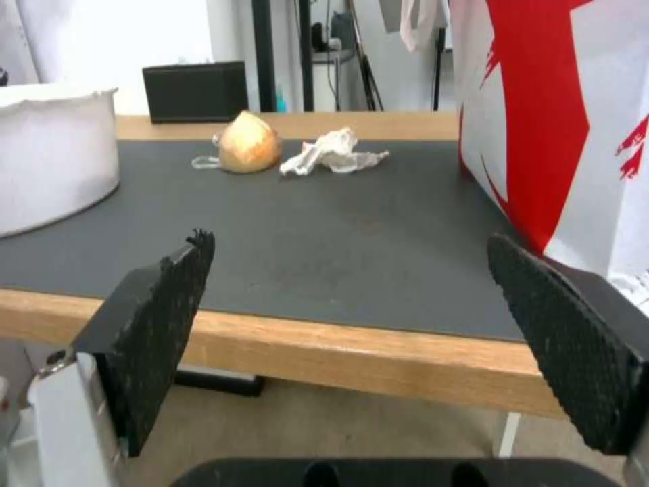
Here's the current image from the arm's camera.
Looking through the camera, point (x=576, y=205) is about 19 centimeters away.
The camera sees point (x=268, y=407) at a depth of 121 centimeters.
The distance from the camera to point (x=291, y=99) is 152 centimeters.
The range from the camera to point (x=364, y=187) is 39 centimeters.
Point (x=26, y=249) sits 31 centimeters from the camera.
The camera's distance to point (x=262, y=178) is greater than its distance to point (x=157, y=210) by 7 centimeters.
